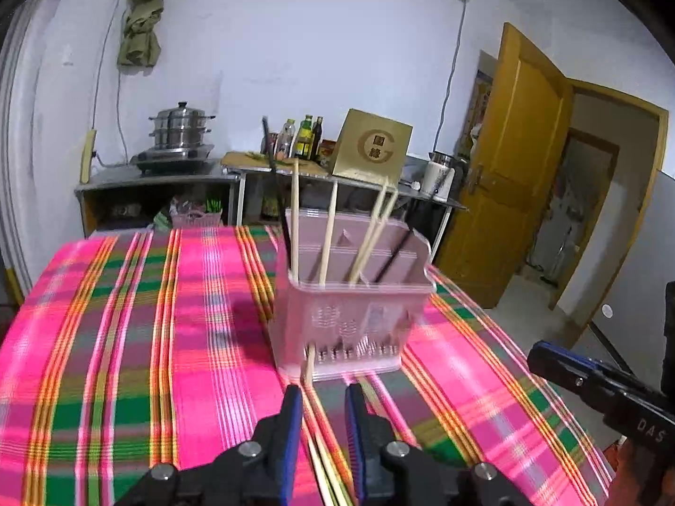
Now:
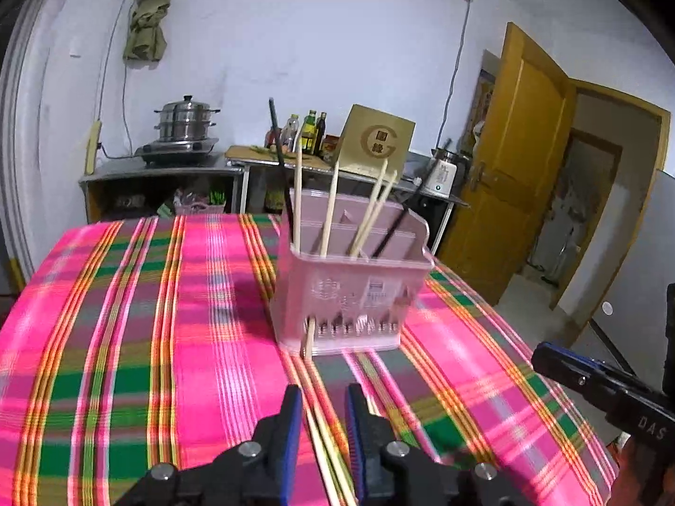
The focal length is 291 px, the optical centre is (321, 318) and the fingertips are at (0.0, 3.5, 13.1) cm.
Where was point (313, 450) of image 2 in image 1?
[315, 478]
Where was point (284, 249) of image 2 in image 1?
[282, 268]
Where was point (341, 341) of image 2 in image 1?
[341, 366]
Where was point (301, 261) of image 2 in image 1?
[299, 291]
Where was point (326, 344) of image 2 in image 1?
[327, 369]
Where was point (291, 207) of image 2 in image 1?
[287, 232]
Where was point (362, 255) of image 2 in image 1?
[363, 279]
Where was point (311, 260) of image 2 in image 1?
[310, 290]
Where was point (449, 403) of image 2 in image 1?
[450, 425]
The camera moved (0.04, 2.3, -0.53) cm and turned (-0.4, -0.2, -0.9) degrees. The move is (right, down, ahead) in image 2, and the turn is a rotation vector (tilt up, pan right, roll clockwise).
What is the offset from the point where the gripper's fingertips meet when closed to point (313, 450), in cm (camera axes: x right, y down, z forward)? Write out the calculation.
Same point in image 1: (315, 478)
Lens distortion: too large to triangulate
Depth ~ 21.4 cm
Right of the camera ~ -0.6 cm
Down from the camera ~ 10.5 cm
From the fingertips = (right, down, depth) - fingertips = (-0.6, 10.5, 21.4) - (0.0, 3.5, 13.1) = (-0.6, 7.0, 8.3) cm
Is that point where the fingertips would close? no
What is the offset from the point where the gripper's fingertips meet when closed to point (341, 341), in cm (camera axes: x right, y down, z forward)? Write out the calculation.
Same point in image 1: (341, 366)
Lens distortion: small
Corrected for the turn = (341, 366) rotated by (0.4, 0.2, 0.9) degrees = (341, 364)
Disparity in y = 364 - 341 = 23 px
Pixels from centre = 364 - 318 = 46 px
Depth = (focal length * move down - pixels from centre * move ahead) / disparity = (291 * 2.3 - 46 * (-0.53)) / 23 = (669.3 - (-24.38)) / 23 = 693.68 / 23 = 30.2 cm
Right of the camera = (x - centre x) * depth / focal length = (341 - 321) * 30.2 / 291 = 2.1 cm
Down from the camera = (y - centre y) * depth / focal length = (341 - 318) * 30.2 / 291 = 2.4 cm
From the fingertips = (right, down, depth) - fingertips = (2.1, 2.4, 30.2) - (0.0, 3.5, 13.1) = (2.1, -1.1, 17.1) cm
Is that point where the fingertips would close? no
